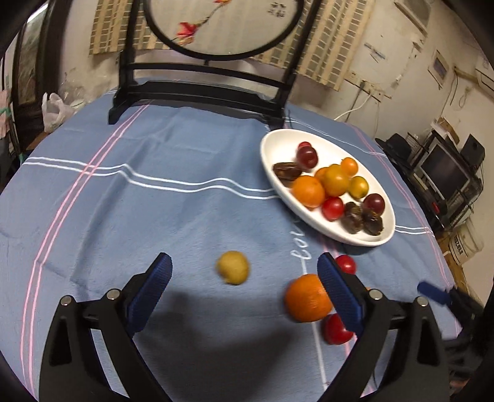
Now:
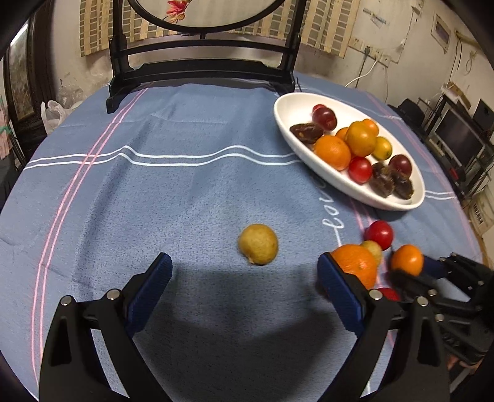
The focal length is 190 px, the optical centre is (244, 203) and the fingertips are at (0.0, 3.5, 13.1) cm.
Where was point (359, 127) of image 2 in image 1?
[335, 170]
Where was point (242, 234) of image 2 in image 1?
[220, 258]
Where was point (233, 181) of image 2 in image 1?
[217, 210]
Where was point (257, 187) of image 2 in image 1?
[238, 218]
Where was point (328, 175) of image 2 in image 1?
[300, 213]
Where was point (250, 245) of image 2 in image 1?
[226, 268]
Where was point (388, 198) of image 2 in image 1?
[357, 235]
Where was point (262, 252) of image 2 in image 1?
[236, 274]
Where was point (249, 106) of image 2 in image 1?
[240, 138]
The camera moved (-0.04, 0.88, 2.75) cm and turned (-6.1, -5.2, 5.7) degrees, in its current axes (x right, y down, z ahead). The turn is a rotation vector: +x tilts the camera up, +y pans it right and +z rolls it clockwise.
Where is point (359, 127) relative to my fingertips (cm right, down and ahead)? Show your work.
Match in image 1: (335, 170)
Lens distortion: too large to triangulate
Estimated depth ≈ 16.6 cm
Right of the camera ≈ 12.4 cm
Down from the camera ≈ -8.2 cm
From the fingertips = (right, down, depth) - fingertips = (12.4, -8.2, 16.6) - (0.0, 3.5, 13.1) = (12.4, -11.7, 3.5) cm
Would closing now pinch that exact spot? no
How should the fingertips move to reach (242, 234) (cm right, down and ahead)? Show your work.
Match in image 1: (220, 258)
Lens distortion: small
Corrected for the turn = (220, 258) rotated by (6.1, 5.2, -5.7) degrees = (242, 238)
Shift in y = 238 - 234 = 4 px, too small to triangulate
Estimated depth ≈ 13.3 cm
Right of the camera = (x - centre x) × depth / focal length = (242 - 244) × 13.3 / 190 = -0.1 cm
Down from the camera = (y - centre y) × depth / focal length = (234 - 203) × 13.3 / 190 = 2.2 cm
From the fingertips = (right, down, depth) - fingertips = (-0.1, 2.2, 13.3) - (0.0, 3.5, 13.1) = (-0.1, -1.3, 0.2) cm
Would closing now pinch that exact spot? maybe
